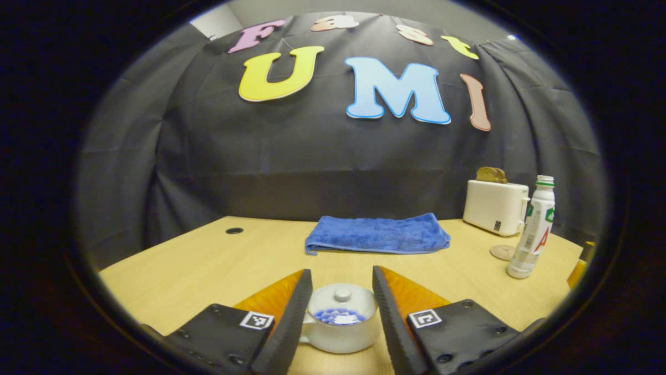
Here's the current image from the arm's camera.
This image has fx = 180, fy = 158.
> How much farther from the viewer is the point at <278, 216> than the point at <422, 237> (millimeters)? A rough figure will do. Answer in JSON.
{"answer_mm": 230}
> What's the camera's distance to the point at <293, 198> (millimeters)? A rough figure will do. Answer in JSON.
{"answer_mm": 585}
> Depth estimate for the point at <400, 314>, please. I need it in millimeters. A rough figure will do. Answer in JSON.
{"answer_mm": 66}
